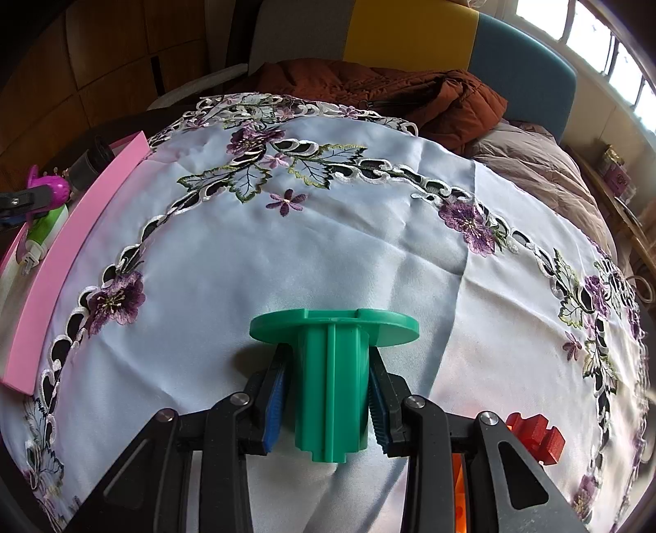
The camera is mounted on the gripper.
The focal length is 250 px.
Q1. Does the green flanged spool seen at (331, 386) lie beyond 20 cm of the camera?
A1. no

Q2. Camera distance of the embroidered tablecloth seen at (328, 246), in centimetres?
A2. around 15.6 cm

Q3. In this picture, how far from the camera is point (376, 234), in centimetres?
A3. around 16.5 cm

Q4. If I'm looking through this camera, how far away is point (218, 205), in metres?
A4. around 0.166 m

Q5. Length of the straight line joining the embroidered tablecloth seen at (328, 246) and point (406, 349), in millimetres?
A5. around 77 mm

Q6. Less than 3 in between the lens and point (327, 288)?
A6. no

